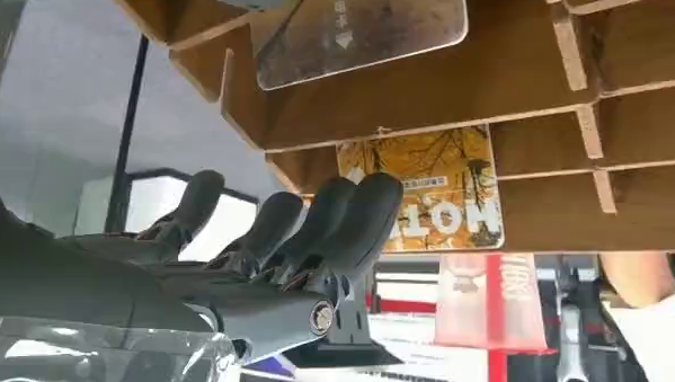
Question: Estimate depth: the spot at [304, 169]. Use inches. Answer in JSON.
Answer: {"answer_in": 7.7}

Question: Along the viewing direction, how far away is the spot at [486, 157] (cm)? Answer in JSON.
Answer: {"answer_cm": 16.3}

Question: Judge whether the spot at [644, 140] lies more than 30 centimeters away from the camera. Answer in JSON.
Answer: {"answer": false}

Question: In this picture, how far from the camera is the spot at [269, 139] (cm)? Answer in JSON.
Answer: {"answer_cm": 17.6}

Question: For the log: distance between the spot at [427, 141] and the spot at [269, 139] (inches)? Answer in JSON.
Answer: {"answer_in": 2.2}

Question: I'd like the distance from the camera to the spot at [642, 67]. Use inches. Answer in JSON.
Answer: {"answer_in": 5.1}

